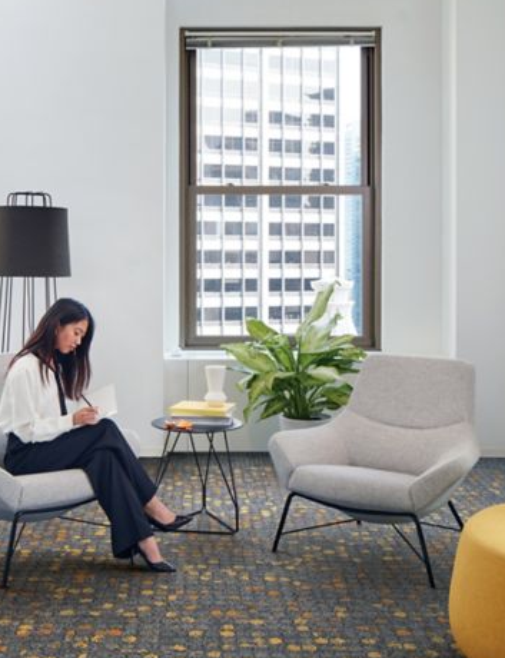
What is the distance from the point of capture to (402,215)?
7.33 m

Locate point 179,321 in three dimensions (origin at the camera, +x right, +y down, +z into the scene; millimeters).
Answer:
(-498, -53, 7381)

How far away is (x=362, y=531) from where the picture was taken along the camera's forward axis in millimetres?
4923

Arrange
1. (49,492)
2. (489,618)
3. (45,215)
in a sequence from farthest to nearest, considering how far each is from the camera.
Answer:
(45,215) → (49,492) → (489,618)

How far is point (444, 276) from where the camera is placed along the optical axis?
23.9 ft

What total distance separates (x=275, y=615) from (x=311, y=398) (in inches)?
109

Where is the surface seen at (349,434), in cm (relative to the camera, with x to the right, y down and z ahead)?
(43, 47, 481)

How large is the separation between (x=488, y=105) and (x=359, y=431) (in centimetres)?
299

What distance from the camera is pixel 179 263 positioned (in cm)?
736

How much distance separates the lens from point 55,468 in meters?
4.25

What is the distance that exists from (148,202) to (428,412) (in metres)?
2.82

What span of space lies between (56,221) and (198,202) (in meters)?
1.49

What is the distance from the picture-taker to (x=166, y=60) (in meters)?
7.21

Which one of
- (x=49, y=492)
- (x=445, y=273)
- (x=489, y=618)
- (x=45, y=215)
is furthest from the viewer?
(x=445, y=273)

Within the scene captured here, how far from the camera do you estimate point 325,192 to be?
7.45m

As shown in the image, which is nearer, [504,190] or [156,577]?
[156,577]

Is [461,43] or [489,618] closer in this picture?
[489,618]

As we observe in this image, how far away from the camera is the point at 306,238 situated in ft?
24.6

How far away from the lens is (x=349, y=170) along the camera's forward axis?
7478mm

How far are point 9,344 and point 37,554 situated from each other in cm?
262

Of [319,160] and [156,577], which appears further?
[319,160]

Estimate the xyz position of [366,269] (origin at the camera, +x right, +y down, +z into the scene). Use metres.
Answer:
(0.78, -0.40, 7.45)

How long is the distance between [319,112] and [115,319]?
2.03 meters
